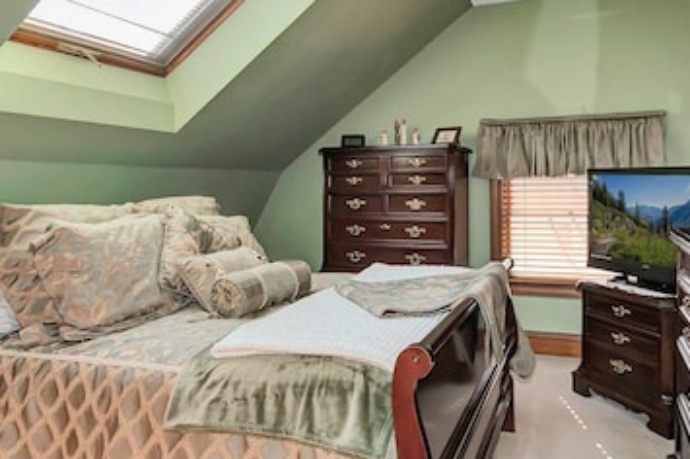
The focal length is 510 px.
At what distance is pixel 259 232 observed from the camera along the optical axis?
5.02 meters

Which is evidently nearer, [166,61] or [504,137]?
[166,61]

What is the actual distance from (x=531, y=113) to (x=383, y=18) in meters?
1.45

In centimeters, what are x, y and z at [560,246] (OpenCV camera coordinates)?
(176, 12, 400)

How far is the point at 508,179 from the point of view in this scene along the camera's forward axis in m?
4.04

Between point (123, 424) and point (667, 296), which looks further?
point (667, 296)

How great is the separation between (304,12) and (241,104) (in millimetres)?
801

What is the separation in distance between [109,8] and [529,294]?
3471 mm

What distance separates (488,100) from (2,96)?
10.4ft

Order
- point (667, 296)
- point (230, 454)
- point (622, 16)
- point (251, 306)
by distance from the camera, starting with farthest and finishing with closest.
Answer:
point (622, 16)
point (667, 296)
point (251, 306)
point (230, 454)

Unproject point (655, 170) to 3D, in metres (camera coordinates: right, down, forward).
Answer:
(1.94, -0.37, 2.94)

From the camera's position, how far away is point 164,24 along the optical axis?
9.58 feet

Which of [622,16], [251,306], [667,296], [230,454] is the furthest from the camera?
[622,16]

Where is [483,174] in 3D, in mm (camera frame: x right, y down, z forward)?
(1133, -462, 4003)

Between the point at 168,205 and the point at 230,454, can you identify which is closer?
the point at 230,454

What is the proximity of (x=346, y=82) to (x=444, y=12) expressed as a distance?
0.95m

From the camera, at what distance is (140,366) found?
1.76 meters

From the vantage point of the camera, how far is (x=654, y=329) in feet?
8.97

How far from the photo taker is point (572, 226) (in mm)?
3937

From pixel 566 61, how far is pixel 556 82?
0.59 feet

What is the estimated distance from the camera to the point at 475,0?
384 centimetres

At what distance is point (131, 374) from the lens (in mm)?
1740

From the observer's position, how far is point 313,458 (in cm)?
149
